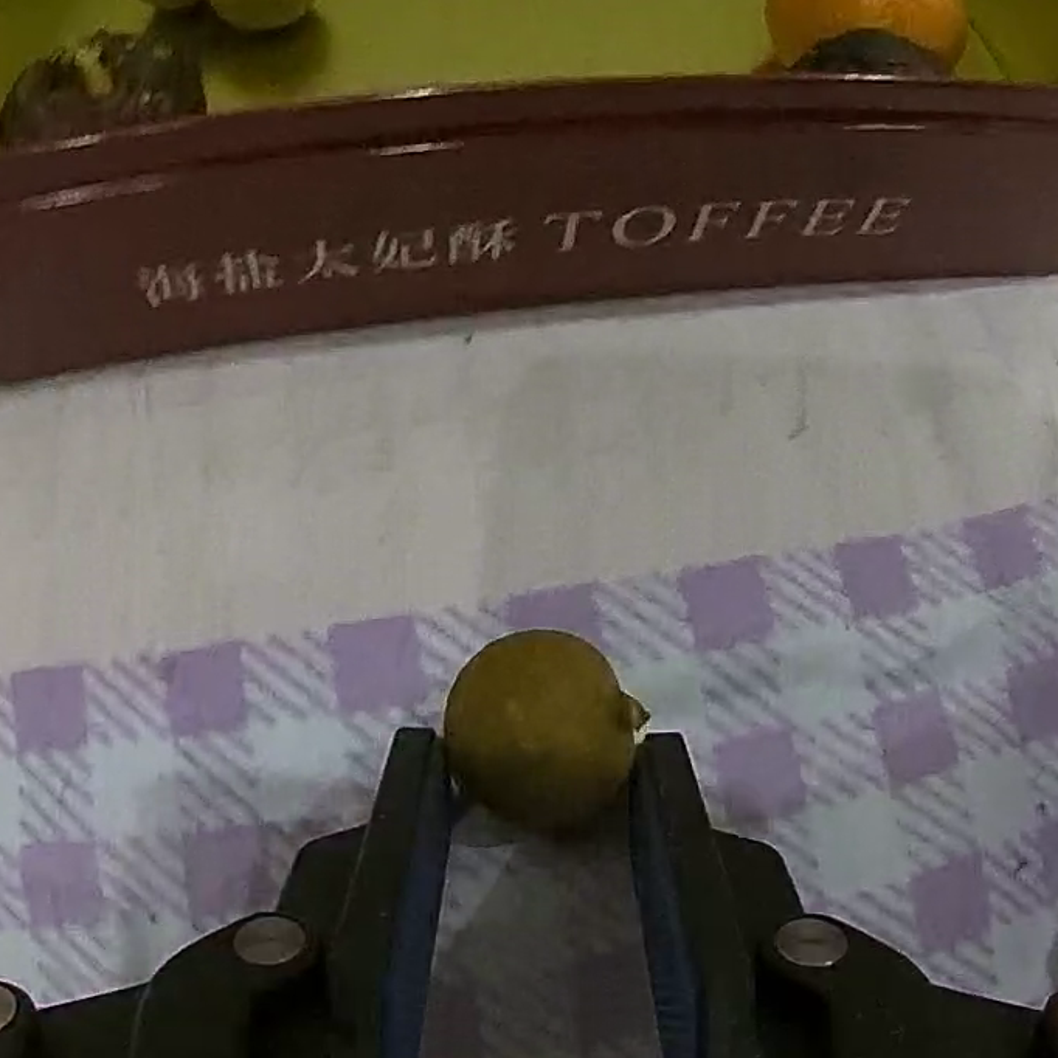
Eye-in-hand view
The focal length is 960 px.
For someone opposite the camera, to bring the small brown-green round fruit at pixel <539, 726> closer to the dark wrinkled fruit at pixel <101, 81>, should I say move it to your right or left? right
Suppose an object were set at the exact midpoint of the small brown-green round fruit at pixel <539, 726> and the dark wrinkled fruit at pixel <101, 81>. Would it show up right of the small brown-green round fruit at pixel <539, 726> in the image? no
